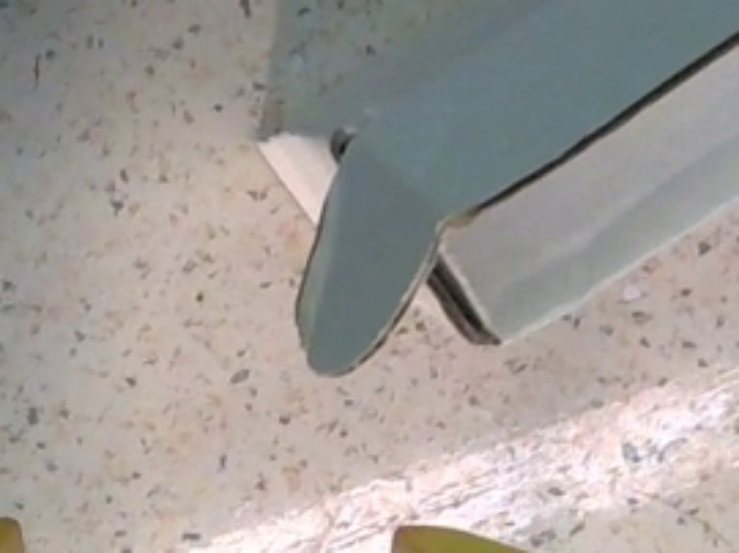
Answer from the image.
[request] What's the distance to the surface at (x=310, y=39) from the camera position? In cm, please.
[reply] 23.5 cm.
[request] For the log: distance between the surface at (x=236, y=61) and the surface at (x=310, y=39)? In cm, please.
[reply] 1.7 cm.
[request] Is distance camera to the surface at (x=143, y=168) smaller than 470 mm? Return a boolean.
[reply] True
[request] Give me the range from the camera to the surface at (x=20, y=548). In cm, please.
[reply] 9.1 cm.
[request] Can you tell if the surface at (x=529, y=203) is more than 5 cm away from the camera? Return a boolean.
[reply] True
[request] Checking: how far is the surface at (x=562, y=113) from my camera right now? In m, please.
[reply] 0.109 m.
